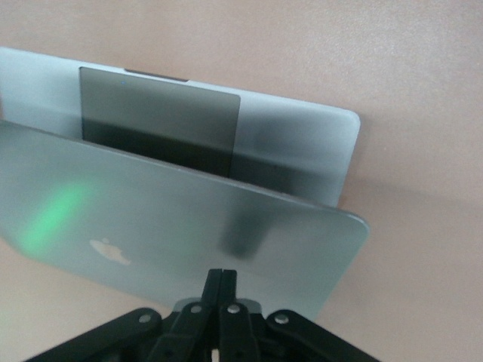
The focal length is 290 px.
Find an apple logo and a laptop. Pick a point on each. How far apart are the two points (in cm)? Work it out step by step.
Apple logo: at (108, 250), depth ≈ 19.5 cm
Laptop: at (141, 225), depth ≈ 17.2 cm
Difference across the image ≈ 3.7 cm
Depth difference = 19.5 - 17.2 = 2.3 cm
Distance = √(difference across the image² + depth difference²) = √(3.7² + 2.3²) = 4.4 cm
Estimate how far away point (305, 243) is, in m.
0.147
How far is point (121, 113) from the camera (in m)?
0.232
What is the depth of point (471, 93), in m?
0.179
